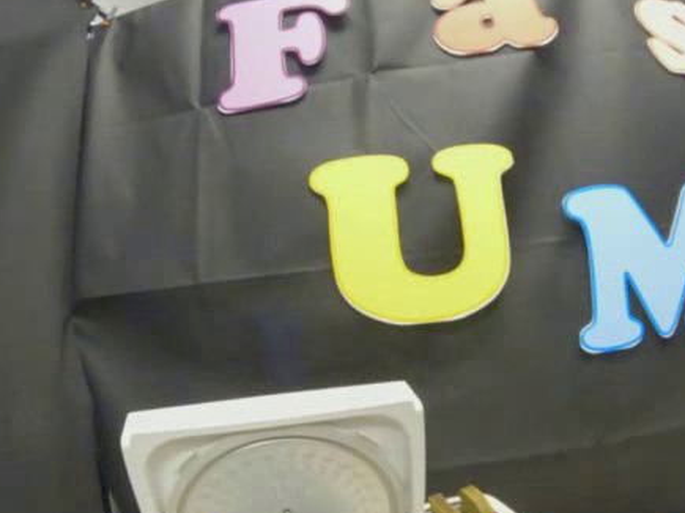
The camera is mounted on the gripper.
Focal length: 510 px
Q: Tell me: the spot at (x=208, y=263) or the spot at (x=591, y=310), which is nearer the camera?
[A] the spot at (x=208, y=263)
[B] the spot at (x=591, y=310)
A: B
Q: Tell me: the spot at (x=542, y=398) or the spot at (x=347, y=129), which is nearer the camera?
[A] the spot at (x=347, y=129)
[B] the spot at (x=542, y=398)
A: B
Q: Tell me: the spot at (x=55, y=304) or the spot at (x=0, y=295), which is nearer the camera?
[A] the spot at (x=55, y=304)
[B] the spot at (x=0, y=295)
A: B
